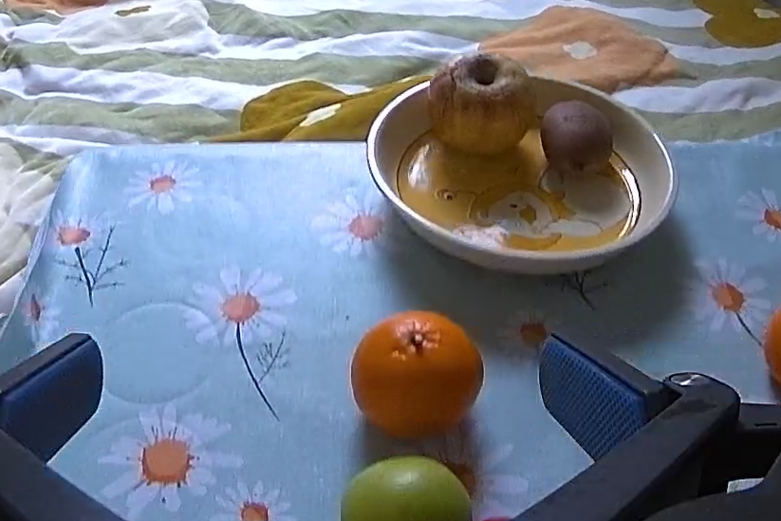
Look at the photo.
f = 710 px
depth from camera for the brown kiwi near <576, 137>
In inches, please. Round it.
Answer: about 17 inches
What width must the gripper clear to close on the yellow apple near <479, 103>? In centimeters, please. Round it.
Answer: about 7 centimeters
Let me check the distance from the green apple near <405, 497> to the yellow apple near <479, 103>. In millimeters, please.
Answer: about 261 millimeters
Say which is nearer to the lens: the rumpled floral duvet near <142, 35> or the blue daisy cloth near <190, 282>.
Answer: the blue daisy cloth
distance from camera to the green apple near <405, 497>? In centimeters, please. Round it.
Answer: about 25 centimeters
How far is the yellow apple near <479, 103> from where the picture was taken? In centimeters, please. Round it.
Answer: about 44 centimeters
